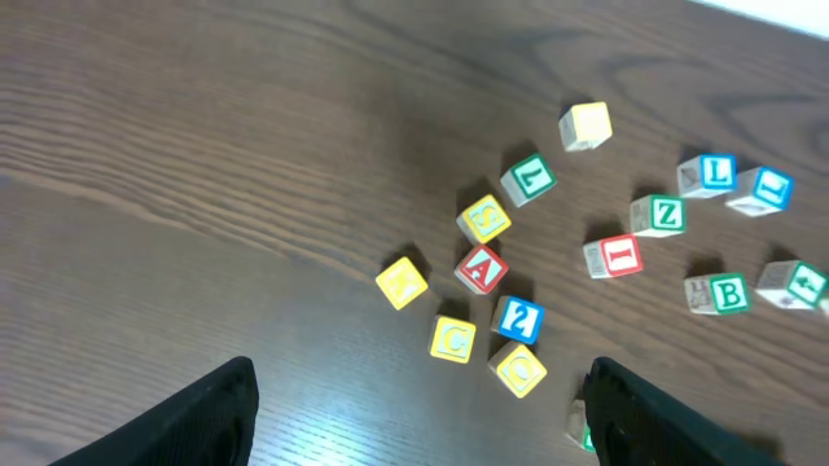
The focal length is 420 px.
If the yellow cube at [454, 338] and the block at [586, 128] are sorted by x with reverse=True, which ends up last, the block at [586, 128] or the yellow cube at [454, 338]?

the yellow cube

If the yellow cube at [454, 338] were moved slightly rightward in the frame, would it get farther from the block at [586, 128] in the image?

no

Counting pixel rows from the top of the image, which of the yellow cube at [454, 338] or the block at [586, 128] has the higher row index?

the yellow cube

